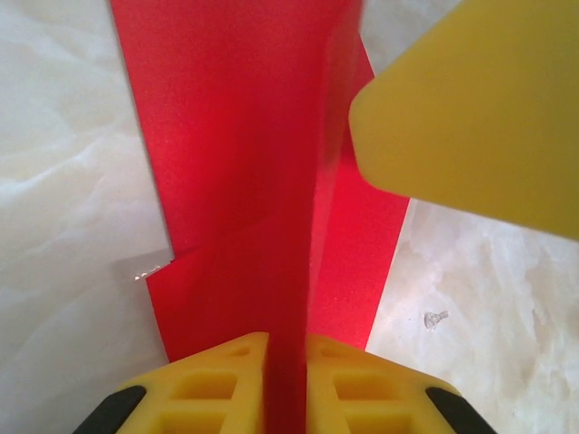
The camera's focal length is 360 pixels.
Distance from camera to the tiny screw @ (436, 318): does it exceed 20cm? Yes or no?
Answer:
no
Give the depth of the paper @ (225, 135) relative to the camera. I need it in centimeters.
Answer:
10.5cm
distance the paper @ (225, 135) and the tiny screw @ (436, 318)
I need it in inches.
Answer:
4.0in
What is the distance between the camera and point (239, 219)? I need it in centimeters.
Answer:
10.2cm
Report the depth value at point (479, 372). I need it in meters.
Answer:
0.143m
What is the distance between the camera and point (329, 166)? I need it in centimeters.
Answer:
12.2cm
